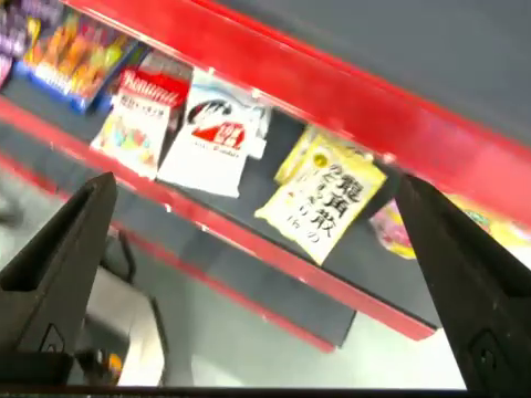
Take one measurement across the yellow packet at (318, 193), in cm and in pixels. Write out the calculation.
Actual size: about 11.7 cm
Edges: (294, 175), (352, 219)
Apparent size = sqrt((352 - 294)^2 + (219 - 175)^2) = 73 px
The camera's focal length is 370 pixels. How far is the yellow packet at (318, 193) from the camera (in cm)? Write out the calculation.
Depth = focal length * actual size / apparent size = 370 * 11.7 / 73 = 59.3 cm
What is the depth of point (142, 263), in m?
1.074
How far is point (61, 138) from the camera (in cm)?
64.8
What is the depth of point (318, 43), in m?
0.193
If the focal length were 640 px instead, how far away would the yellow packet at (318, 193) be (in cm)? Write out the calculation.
Depth = focal length * actual size / apparent size = 640 * 11.7 / 73 = 102.6 cm
